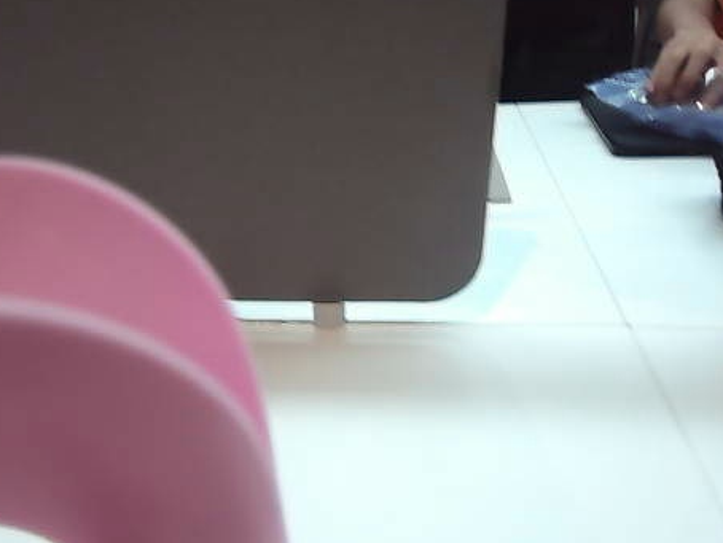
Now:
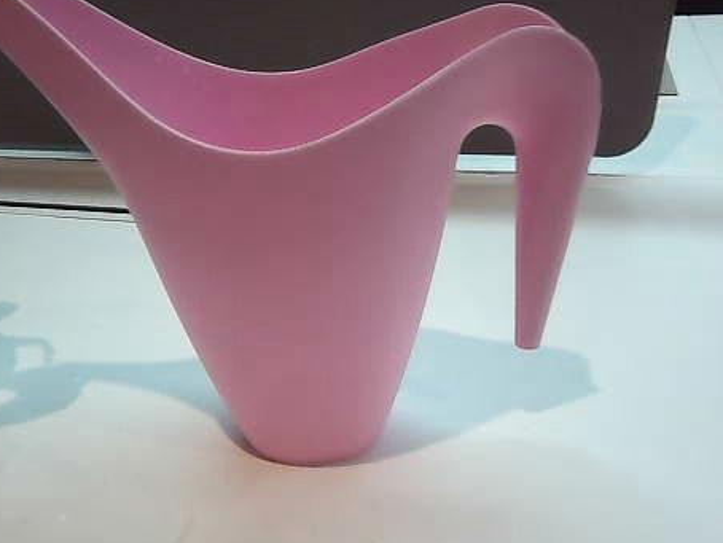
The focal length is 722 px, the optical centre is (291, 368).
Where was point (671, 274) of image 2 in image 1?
[530, 511]
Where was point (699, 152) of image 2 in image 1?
[546, 284]
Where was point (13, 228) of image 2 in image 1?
out of view
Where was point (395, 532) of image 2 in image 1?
out of view
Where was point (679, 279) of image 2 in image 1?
[543, 521]
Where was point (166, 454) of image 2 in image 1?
out of view
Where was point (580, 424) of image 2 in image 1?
out of view
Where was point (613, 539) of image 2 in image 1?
out of view
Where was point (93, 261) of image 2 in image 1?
out of view
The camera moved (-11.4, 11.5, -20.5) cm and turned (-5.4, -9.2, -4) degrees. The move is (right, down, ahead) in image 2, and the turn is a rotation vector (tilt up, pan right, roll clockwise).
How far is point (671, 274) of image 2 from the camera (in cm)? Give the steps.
In image 1: (530, 511)
Lens distortion: small
Corrected for the turn = (530, 511) rotated by (5.4, 9.2, 4) degrees = (653, 470)
Parallax in y = 470 - 274 = 196 px
Pixels from centre = 470 - 368 = 102 px
Depth = (focal length * move down - pixels from centre * move ahead) / parallax = (722 * 11.5 - 102 * (-20.5)) / 196 = (8303 - (-2091)) / 196 = 10394 / 196 = 53.0 cm
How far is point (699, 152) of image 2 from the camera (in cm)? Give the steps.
In image 1: (546, 284)
Lens distortion: small
Corrected for the turn = (546, 284) rotated by (5.4, 9.2, 4) degrees = (699, 229)
Parallax in y = 229 - 152 = 77 px
Pixels from centre = 229 - 368 = -139 px
Depth = (focal length * move down - pixels from centre * move ahead) / parallax = (722 * 11.5 - (-139) * (-20.5)) / 77 = (8303 - 2849.5) / 77 = 5453.5 / 77 = 70.8 cm
